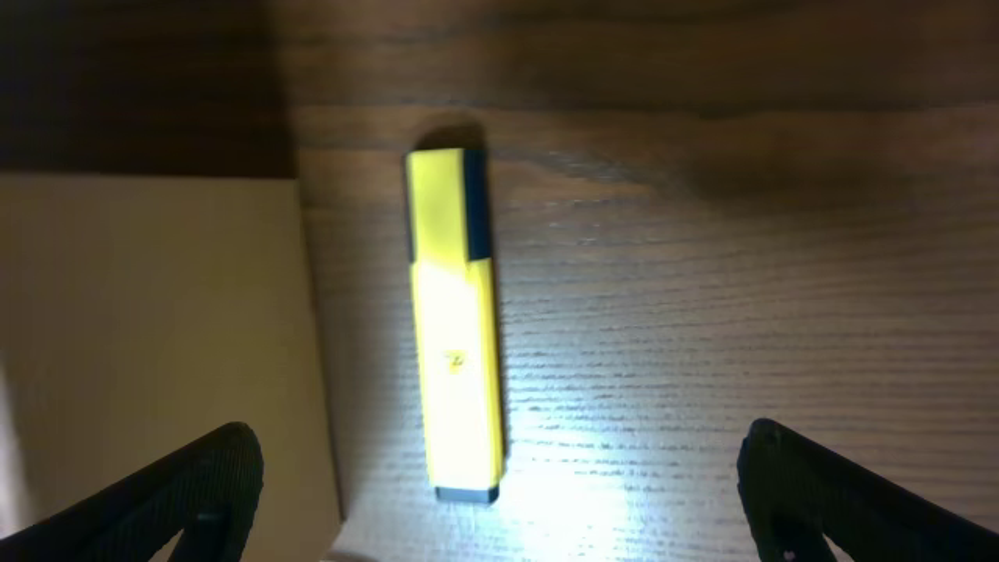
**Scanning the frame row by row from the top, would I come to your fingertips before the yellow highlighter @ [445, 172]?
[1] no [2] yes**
1

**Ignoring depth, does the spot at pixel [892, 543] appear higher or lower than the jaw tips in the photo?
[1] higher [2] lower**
2

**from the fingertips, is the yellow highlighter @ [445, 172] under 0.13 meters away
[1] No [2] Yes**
2

